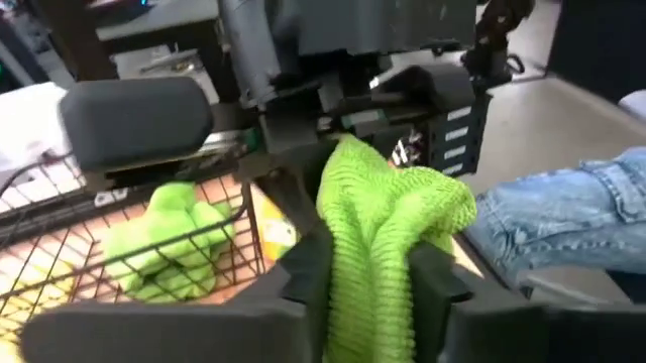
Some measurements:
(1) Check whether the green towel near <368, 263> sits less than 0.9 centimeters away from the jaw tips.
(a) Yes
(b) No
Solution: b
